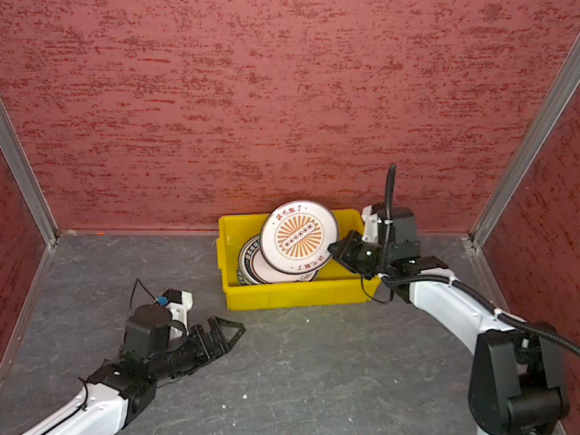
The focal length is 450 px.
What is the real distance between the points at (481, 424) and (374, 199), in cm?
74.4
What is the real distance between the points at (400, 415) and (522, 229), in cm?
58.0
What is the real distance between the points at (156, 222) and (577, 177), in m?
1.000
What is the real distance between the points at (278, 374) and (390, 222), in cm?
41.4
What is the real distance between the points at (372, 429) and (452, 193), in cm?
66.8
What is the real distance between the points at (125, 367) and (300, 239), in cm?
50.2
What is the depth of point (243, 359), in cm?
99.7
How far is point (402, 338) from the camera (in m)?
1.042
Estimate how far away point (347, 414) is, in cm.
92.1
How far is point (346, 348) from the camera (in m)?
1.020
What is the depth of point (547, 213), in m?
1.020
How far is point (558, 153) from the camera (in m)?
0.990
